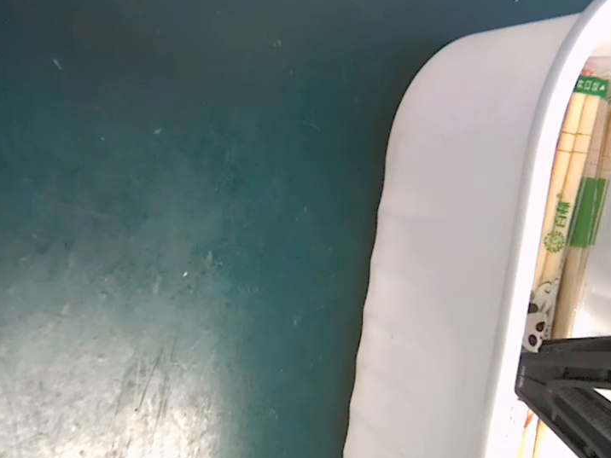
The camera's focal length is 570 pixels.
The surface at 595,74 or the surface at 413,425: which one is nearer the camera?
The surface at 413,425.
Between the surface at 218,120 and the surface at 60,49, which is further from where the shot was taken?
The surface at 218,120.
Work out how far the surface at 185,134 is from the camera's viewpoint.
Around 14.2 cm.
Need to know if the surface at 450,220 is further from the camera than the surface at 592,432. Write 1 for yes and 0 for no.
0
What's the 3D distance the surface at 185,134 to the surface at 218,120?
Around 0.9 cm.
